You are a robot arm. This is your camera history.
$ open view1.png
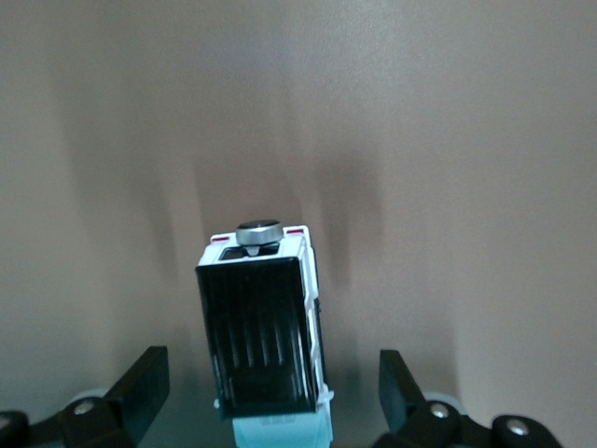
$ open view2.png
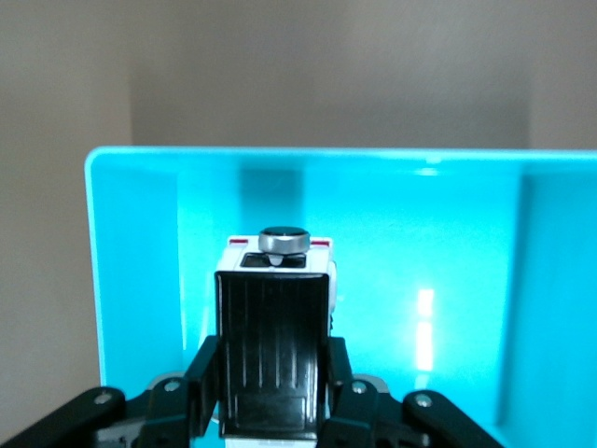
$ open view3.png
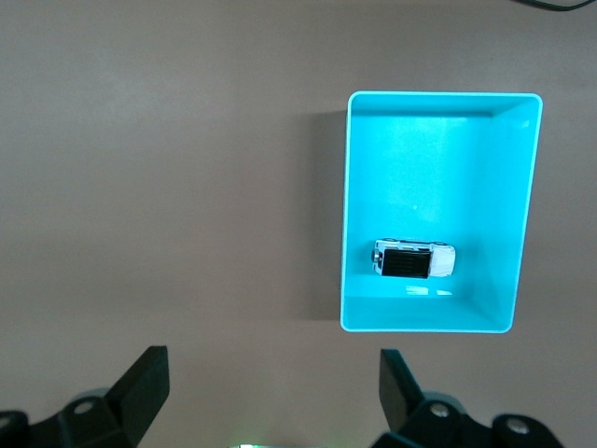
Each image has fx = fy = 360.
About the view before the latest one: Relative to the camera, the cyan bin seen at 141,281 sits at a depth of 28.2 cm.
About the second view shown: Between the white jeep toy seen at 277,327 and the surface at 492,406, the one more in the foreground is the white jeep toy seen at 277,327.
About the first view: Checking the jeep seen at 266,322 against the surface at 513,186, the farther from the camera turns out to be the surface at 513,186.
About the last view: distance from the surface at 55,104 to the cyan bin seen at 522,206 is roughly 68.6 cm
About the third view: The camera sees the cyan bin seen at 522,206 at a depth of 45.8 cm.
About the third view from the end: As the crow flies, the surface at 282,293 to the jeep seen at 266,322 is 1.4 cm.
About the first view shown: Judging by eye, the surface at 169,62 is 17.9 cm from the camera.
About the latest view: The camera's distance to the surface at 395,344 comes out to 61.6 cm.
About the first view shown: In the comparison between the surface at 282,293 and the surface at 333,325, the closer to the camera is the surface at 282,293.
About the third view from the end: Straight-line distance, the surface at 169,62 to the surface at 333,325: 16.1 cm.
